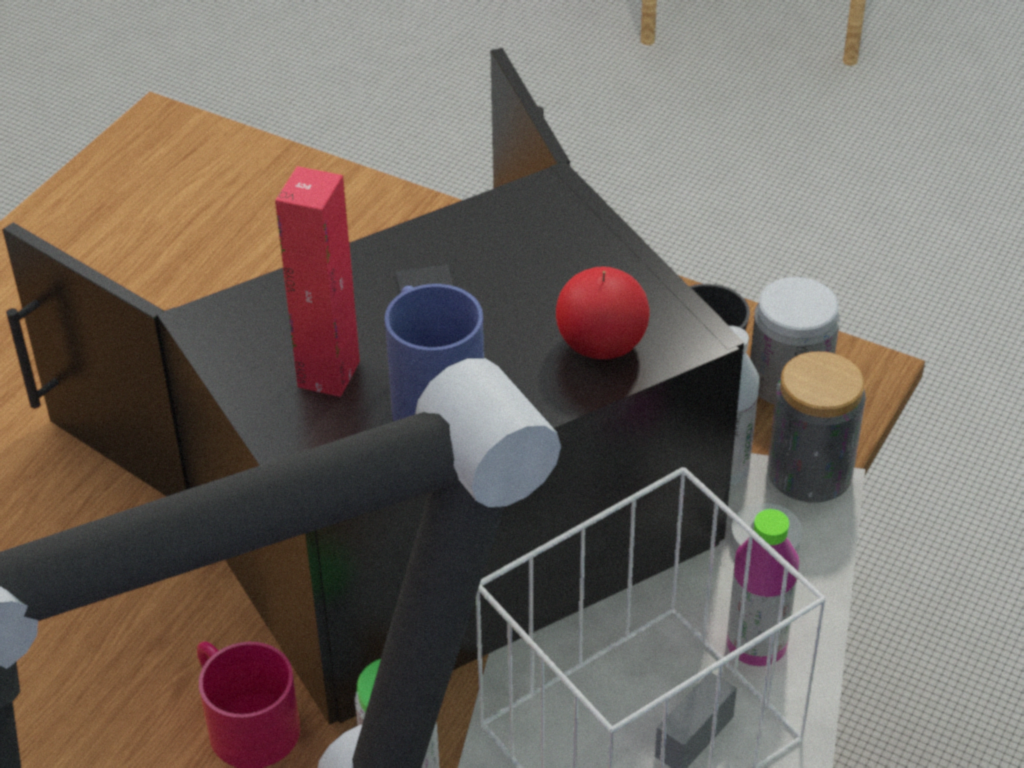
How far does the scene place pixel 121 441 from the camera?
1.95m

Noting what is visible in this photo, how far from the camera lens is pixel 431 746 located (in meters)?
1.67

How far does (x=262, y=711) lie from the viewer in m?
1.68

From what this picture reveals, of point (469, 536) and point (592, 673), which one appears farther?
point (592, 673)

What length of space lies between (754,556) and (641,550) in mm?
154

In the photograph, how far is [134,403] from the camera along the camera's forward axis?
1881 millimetres

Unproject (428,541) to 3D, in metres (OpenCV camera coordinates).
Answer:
(-0.058, 0.110, 1.363)

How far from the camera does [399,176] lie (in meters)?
3.42

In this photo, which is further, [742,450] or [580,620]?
[742,450]

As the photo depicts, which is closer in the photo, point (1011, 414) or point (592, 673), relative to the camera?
point (592, 673)

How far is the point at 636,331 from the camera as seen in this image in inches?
65.98

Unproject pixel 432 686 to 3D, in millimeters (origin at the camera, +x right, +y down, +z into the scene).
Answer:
(-58, 221, 1434)

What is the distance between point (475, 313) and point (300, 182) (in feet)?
0.59

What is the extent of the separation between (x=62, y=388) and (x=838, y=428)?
2.524ft

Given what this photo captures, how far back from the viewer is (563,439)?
5.482 ft

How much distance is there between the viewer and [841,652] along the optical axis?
5.938 feet

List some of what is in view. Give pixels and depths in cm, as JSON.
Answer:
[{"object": "jar", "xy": [791, 327], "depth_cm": 196.1}, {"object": "box", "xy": [318, 279], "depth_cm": 159.3}]

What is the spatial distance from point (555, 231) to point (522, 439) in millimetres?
576
